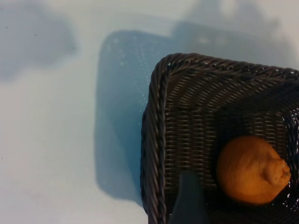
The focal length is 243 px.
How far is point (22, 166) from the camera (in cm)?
24.5
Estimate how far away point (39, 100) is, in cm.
25.8
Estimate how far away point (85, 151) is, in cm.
26.9
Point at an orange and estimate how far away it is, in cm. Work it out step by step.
Location: (252, 170)
Edges: (226, 195), (273, 148)
Apparent size = sqrt((273 - 226)^2 + (195 - 148)^2) = 66 px
True size: about 8.0 cm
Depth = focal length * true size / apparent size = 243 * 8.0 / 66 = 29.5 cm
